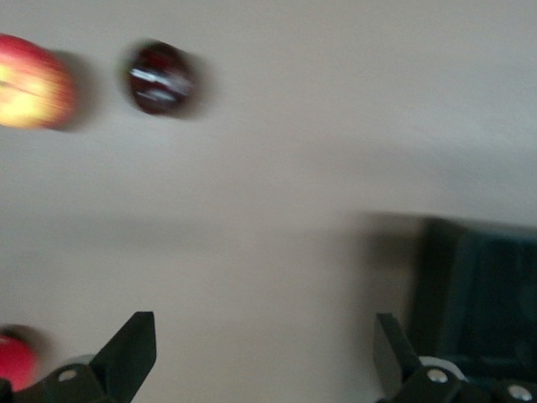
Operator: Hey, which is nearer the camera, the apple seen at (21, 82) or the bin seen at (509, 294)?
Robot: the apple
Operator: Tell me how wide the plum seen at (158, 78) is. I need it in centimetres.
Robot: 5.3 centimetres
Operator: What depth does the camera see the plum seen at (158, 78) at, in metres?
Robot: 0.298 metres
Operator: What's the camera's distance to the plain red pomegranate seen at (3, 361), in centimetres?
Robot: 33.8 centimetres
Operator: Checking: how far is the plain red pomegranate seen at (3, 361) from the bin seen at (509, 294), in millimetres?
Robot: 493 millimetres
